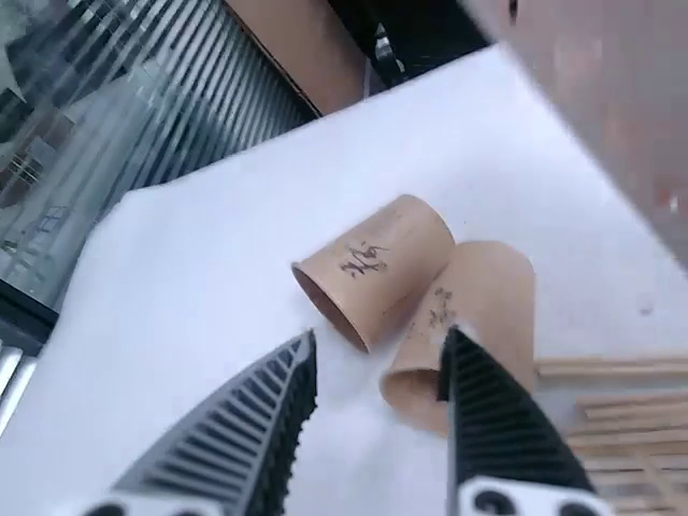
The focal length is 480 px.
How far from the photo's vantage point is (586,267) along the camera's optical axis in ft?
0.900

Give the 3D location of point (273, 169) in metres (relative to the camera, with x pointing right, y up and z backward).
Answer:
(-0.076, 0.098, -0.525)

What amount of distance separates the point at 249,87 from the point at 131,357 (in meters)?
0.811

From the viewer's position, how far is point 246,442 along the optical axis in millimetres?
91

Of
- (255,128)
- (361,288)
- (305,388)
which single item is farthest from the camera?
(255,128)

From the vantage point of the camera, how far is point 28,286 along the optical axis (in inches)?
24.59

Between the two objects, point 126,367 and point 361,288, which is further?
point 126,367

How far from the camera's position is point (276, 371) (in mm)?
113

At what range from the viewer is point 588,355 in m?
0.249

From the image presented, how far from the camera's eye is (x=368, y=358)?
0.319 metres

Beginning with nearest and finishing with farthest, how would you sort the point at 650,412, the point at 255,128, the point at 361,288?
the point at 650,412 < the point at 361,288 < the point at 255,128

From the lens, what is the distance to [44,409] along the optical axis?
470 millimetres

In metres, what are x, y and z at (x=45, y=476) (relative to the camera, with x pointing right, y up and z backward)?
(-0.252, -0.183, -0.409)

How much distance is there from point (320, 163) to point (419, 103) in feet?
0.362

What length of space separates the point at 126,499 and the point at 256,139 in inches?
41.86

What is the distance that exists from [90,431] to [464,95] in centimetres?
43.4

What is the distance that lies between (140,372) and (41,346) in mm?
181

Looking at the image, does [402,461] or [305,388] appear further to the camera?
[402,461]

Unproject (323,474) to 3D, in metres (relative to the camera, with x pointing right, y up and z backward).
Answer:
(-0.012, -0.126, -0.287)

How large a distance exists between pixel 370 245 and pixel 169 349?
0.235 m

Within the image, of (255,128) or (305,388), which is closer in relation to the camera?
(305,388)

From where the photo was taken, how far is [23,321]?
1.707 feet

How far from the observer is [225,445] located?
90 millimetres
